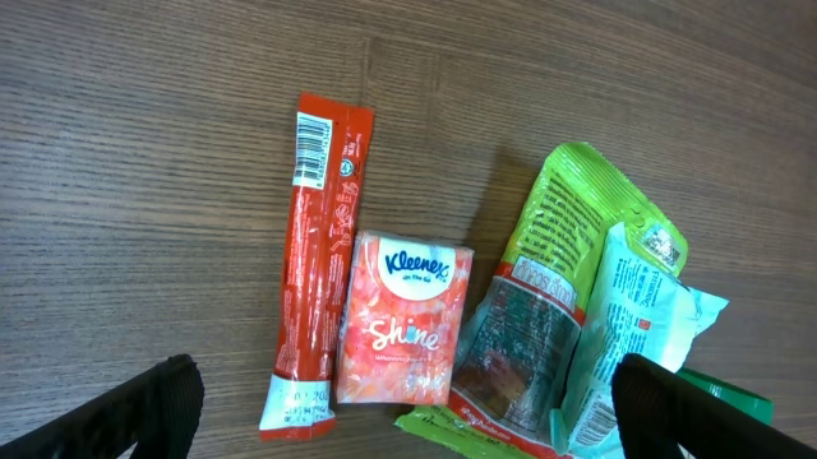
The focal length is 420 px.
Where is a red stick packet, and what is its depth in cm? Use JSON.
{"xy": [333, 134], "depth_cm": 18.6}
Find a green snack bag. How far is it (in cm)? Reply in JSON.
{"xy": [520, 332], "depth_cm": 20.7}
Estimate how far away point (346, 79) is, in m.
0.19
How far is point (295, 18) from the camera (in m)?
0.18
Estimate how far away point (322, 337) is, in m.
0.18
